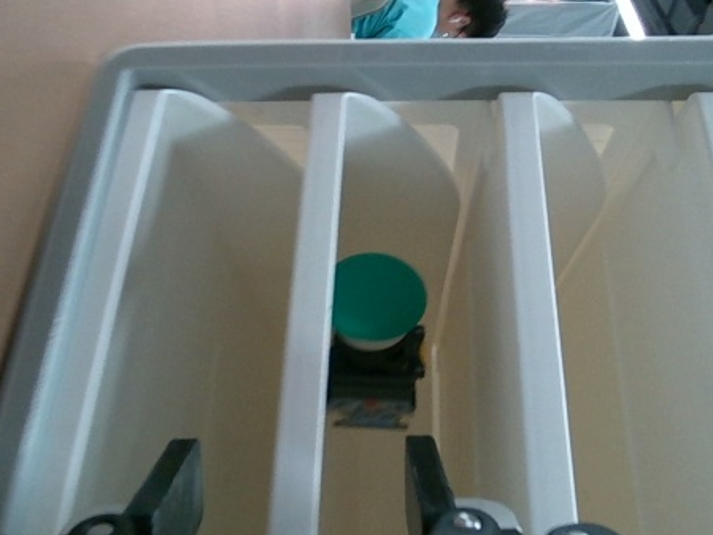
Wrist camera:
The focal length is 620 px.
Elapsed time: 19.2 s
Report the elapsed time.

19.2 s

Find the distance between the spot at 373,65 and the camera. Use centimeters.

approximately 21.6 cm

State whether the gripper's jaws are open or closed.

Open

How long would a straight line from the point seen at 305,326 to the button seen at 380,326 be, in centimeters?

approximately 3.5 cm

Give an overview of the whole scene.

A light-coloured container with a grey rim is divided by upright panels into several compartments, and a green-topped black part sits in one of them. Two dark gripper fingers reach in from the bottom edge. At the top, part of a person with dark hair and a teal top is visible in the background.

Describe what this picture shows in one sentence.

A robot gripper is over a pale bin split into compartments, one of which holds an object with a round green top and a black body.

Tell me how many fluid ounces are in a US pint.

There are 16 US fluid ounces in a US pint.

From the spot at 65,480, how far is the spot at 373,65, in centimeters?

approximately 16.1 cm

